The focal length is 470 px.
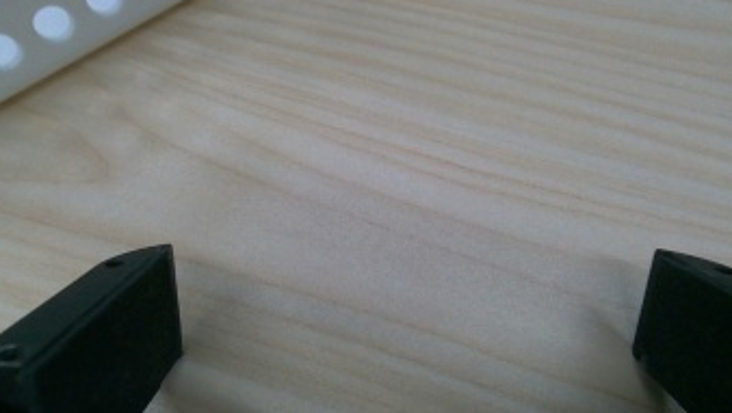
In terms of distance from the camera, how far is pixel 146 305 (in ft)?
0.24

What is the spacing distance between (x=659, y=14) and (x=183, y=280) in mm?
162

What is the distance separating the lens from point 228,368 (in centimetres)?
10.2

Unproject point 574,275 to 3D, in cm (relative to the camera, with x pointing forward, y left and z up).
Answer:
(11.3, -5.0, -1.7)

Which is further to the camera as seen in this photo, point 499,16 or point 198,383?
point 499,16

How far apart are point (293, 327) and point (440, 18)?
105 millimetres

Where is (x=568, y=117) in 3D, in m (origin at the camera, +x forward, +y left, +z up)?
(0.133, -0.056, 0.025)

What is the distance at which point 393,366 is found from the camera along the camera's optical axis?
103 millimetres

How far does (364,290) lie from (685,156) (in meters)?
0.09

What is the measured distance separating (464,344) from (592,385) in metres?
0.03

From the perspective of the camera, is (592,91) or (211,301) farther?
(592,91)

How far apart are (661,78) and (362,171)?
0.09 meters

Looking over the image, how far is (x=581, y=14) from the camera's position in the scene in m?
0.15

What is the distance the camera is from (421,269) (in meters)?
0.11

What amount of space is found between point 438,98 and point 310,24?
4.9 cm

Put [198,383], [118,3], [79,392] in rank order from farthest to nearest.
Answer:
[118,3]
[198,383]
[79,392]

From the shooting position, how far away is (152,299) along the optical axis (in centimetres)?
7.6

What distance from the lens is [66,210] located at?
12.1cm

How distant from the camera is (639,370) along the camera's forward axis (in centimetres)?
10.3

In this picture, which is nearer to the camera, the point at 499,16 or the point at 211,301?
the point at 211,301

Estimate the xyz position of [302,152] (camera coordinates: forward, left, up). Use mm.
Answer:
(129, 17, 15)

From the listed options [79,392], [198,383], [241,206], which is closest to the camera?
[79,392]

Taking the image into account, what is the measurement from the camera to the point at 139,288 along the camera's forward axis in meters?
0.07
